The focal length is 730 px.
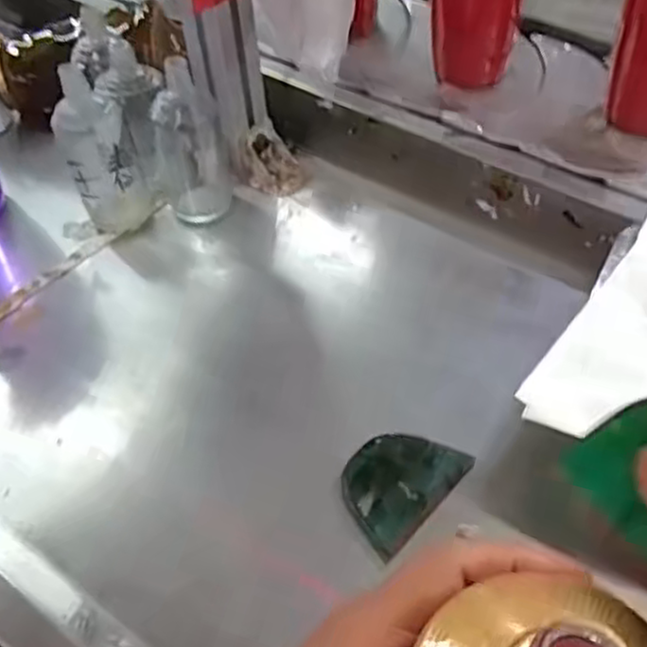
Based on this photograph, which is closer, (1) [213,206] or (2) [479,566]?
(2) [479,566]

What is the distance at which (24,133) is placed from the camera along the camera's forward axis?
722mm

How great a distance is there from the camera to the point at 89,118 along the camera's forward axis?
1.772ft

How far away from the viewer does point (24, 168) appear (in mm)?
717

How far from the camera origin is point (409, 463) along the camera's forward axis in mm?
429

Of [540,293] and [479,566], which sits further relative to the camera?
[540,293]

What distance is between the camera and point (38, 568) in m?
0.402

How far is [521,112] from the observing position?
66.1cm

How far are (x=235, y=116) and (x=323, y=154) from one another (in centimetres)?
11.5

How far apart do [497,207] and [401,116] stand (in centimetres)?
11.6

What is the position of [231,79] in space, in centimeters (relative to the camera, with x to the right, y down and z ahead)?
(-7.2, -19.1, 59.3)

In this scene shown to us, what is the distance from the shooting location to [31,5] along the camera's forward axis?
2.848 ft

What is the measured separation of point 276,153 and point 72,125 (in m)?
0.179

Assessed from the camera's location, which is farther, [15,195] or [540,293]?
[15,195]

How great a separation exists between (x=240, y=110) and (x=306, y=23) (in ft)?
0.555

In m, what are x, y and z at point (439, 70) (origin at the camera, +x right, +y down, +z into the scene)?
(0.109, -0.236, 0.696)

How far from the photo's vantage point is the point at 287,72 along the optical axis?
67.4 cm

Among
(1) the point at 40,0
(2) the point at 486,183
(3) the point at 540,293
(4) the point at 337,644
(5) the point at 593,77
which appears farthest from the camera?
(1) the point at 40,0

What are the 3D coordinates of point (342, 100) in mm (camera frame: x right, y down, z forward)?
(18, -193, 650)

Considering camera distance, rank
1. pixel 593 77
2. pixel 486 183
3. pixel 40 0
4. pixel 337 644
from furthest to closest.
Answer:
pixel 40 0
pixel 593 77
pixel 486 183
pixel 337 644

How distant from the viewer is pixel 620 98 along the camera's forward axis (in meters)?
0.623

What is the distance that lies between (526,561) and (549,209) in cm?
41.3

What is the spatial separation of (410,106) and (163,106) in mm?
221
